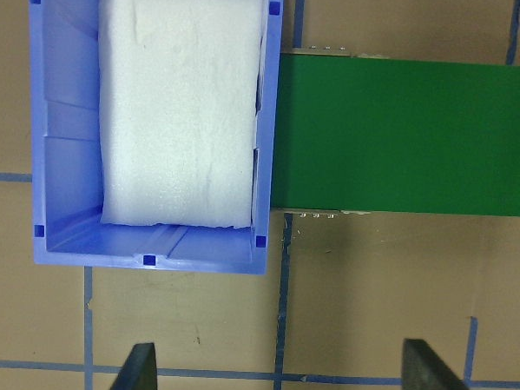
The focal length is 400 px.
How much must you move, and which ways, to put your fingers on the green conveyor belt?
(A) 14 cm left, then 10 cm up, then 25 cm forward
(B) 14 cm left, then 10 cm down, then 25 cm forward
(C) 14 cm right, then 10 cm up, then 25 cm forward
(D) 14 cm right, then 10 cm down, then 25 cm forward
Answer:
(C)
